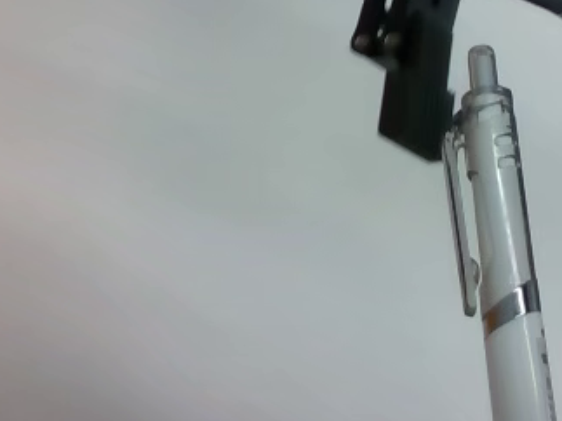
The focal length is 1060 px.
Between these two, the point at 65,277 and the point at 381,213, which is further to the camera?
the point at 381,213

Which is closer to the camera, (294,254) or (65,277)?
(65,277)

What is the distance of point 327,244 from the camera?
468 mm

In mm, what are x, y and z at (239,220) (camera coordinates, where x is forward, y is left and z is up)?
(456, 18, -4)

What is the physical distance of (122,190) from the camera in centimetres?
44.2

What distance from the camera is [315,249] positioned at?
1.515 feet

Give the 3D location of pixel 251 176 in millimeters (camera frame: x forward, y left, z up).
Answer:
(480, 13, 15)

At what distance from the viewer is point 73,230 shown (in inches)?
16.41

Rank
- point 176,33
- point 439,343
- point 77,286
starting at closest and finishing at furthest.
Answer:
point 77,286 → point 439,343 → point 176,33

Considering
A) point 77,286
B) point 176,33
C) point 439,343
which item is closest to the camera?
point 77,286

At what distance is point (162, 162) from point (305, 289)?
0.085 metres

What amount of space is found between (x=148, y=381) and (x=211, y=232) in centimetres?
8.4

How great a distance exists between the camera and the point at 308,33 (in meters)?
0.582

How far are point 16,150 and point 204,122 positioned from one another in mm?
94

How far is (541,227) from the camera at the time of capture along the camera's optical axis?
0.539 meters

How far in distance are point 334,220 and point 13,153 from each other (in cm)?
14.4

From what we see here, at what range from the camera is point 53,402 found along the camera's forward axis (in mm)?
360

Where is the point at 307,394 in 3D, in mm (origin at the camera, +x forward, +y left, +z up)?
(404, -10, -69)

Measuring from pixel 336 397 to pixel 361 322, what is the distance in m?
0.043

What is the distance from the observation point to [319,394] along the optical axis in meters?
0.406

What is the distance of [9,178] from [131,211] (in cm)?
5.0

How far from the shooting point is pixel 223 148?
1.596ft

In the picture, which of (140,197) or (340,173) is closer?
(140,197)
